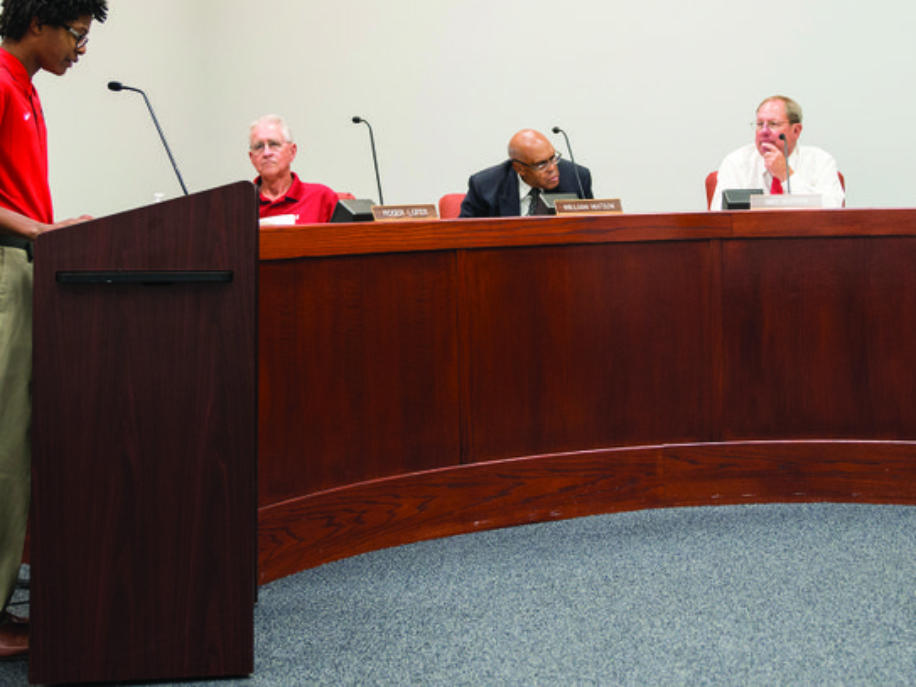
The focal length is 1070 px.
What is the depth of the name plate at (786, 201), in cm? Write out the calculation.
Edge pixels: (749, 201), (822, 201)
Actual size ≈ 21.6 cm
Apparent size = 822 - 749 = 73 px
Distance from the camera = focal length * actual size / apparent size = 1070 * 21.6 / 73 = 316.6 cm
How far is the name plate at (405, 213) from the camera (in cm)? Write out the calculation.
Edge pixels: (372, 213), (438, 212)
Actual size ≈ 19.0 cm
Apparent size = sqrt((438 - 372)^2 + (213 - 212)^2) = 66 px
Distance from the camera = focal length * actual size / apparent size = 1070 * 19.0 / 66 = 308.0 cm
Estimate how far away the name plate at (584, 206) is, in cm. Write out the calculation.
Edge pixels: (555, 207), (621, 206)
Actual size ≈ 19.0 cm
Apparent size = sqrt((621 - 555)^2 + (207 - 206)^2) = 66 px
Distance from the camera = focal length * actual size / apparent size = 1070 * 19.0 / 66 = 308.0 cm
